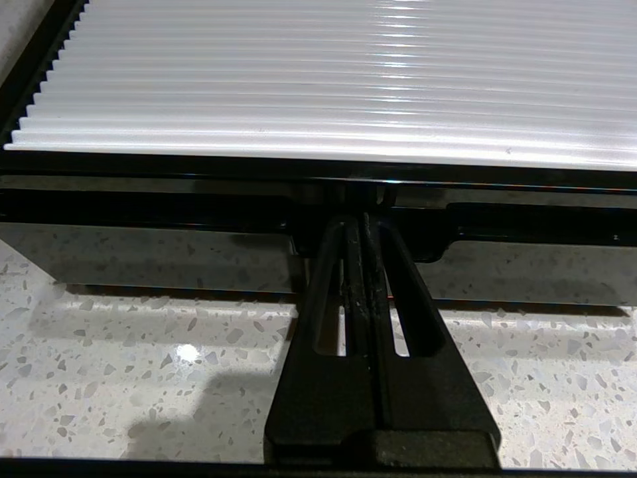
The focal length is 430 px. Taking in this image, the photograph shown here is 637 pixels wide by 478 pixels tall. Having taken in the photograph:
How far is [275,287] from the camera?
14.9 centimetres

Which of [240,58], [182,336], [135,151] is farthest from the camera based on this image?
[182,336]

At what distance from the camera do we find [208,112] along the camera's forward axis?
0.118 metres

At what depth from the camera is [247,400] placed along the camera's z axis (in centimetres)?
14.4

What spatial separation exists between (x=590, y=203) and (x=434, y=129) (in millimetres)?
44

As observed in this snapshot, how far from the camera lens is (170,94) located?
123mm

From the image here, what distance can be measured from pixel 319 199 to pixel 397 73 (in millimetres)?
48

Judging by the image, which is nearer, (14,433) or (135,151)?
(135,151)

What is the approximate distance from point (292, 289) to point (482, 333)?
2.77 inches

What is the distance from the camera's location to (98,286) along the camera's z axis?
16.6 cm

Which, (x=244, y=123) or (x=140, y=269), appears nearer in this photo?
(x=244, y=123)

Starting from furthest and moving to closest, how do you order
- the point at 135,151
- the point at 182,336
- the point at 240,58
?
the point at 182,336, the point at 240,58, the point at 135,151

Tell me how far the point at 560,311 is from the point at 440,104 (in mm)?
94

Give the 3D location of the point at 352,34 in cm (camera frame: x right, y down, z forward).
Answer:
(1.1, -6.5, 13.8)

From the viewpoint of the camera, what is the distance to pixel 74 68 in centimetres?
13.0

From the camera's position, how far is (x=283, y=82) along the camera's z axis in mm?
126

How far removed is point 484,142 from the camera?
0.368 feet

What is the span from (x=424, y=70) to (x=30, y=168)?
0.110m

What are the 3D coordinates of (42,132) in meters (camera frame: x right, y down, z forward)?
(-0.074, -0.028, 0.115)

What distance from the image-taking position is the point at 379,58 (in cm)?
13.2

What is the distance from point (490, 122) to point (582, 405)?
0.101 metres

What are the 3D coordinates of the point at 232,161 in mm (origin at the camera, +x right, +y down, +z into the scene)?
(-21, -19, 107)

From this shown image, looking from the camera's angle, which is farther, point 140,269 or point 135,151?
point 140,269
